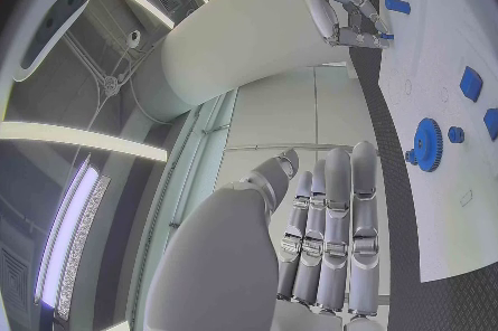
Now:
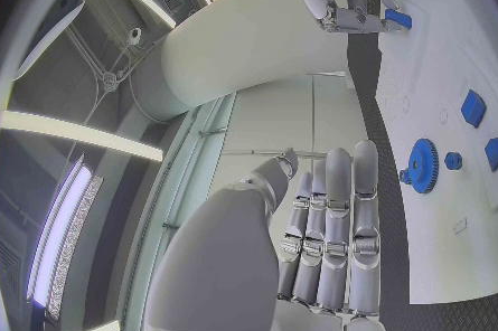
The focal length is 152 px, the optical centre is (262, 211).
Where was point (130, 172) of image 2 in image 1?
[135, 174]
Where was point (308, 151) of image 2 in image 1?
[312, 144]
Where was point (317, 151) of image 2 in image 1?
[321, 143]
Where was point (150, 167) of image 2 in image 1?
[155, 167]
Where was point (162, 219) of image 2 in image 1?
[169, 219]
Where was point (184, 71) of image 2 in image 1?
[184, 70]
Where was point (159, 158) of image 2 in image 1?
[163, 158]
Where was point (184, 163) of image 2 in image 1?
[188, 162]
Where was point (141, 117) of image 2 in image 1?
[144, 119]
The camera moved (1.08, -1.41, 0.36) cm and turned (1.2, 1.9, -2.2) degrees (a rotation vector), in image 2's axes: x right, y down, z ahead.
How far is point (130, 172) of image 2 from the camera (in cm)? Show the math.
Same point in image 1: (135, 174)
Lens distortion: too large to triangulate
Depth by eye: about 130.0 cm
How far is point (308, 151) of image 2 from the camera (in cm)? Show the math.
Same point in image 1: (312, 144)
Lens distortion: too large to triangulate
Depth by eye: about 116.2 cm
